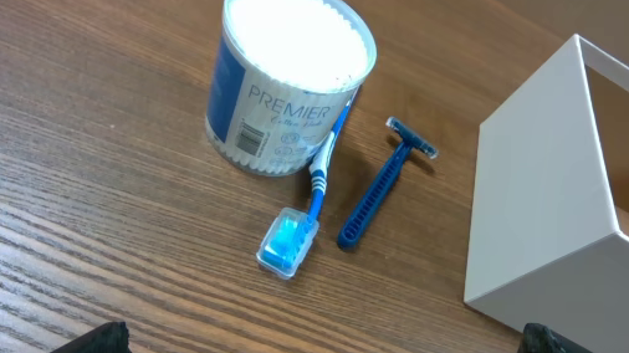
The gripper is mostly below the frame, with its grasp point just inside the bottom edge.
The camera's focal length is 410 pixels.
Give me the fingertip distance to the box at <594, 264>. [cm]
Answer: approx. 15.8 cm
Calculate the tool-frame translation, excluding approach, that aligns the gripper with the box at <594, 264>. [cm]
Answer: right 12.7 cm and down 3.8 cm
